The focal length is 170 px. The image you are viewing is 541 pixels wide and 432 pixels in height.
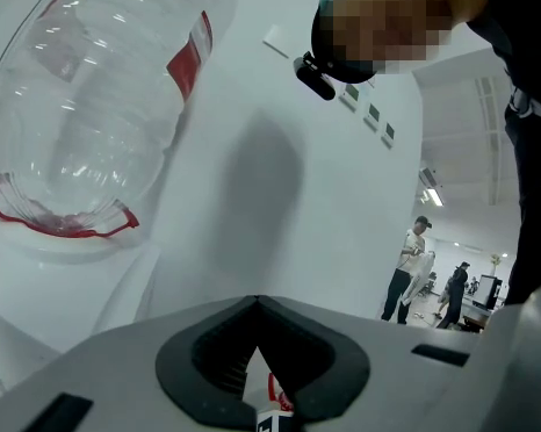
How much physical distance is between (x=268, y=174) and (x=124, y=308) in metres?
0.370

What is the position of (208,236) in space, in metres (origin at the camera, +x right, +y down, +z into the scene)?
(-0.134, 0.045, 0.364)

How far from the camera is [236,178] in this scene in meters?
0.378

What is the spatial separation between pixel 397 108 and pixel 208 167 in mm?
915

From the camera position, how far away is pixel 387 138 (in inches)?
24.86

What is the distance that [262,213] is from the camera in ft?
1.368

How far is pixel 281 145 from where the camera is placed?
419mm

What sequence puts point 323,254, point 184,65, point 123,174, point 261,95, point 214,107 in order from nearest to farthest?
point 184,65 < point 123,174 < point 214,107 < point 261,95 < point 323,254

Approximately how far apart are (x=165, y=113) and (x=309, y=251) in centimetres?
46.2

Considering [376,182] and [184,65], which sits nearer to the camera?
[184,65]

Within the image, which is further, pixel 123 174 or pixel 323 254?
pixel 323 254

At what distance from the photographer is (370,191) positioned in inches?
23.74

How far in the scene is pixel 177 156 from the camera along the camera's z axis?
0.316 metres

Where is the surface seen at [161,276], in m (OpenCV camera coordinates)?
(-0.231, 0.133, 0.324)

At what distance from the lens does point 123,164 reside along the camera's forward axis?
18.5 cm

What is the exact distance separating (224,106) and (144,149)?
0.232m

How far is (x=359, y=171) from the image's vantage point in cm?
56.2

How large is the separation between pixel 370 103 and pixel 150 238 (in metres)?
0.842

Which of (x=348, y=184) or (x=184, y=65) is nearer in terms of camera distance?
(x=184, y=65)

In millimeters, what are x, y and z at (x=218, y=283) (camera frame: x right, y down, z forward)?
(-120, 161, 386)

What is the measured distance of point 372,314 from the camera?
2.425 feet

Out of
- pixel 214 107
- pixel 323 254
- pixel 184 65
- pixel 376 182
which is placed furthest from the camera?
pixel 376 182

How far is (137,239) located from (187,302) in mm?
187
